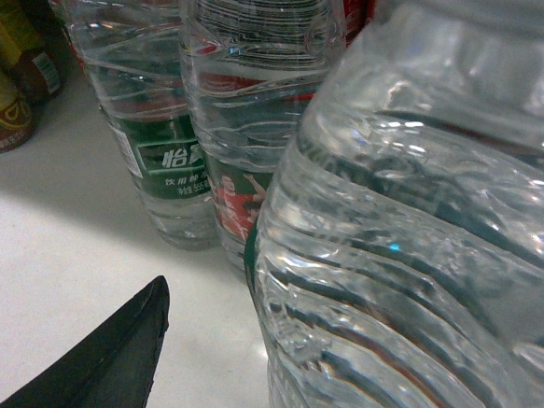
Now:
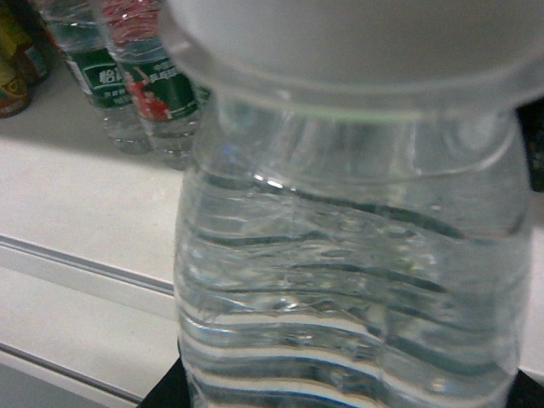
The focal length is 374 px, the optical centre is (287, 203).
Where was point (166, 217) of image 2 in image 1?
[249, 392]
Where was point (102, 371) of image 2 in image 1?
out of view
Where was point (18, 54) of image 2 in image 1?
[23, 63]
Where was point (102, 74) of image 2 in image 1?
[167, 155]
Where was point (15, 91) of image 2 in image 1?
[14, 119]
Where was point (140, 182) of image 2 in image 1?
[200, 307]
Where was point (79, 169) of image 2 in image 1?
[104, 266]
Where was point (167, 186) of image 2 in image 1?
[245, 323]
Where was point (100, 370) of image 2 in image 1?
out of view
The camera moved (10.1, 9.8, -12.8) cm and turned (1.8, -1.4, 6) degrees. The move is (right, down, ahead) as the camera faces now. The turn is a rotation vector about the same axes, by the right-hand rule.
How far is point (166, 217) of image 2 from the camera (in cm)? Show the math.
In image 1: (249, 392)
Lens distortion: small
Without the rotation = (249, 392) rotated by (-1.8, 1.4, -6) degrees = (279, 409)
Shift in y = 409 - 217 = 192 px
Pixels from centre = 409 - 203 = 206 px
Depth = (focal length * move down - pixels from centre * move ahead) / shift = (374 * 9.8 - 206 * (-12.8)) / 192 = (3665.2 - (-2636.8)) / 192 = 6302 / 192 = 32.8 cm
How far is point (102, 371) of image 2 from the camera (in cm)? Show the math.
In image 1: out of view, so can't triangulate
Depth by eye: about 49.8 cm
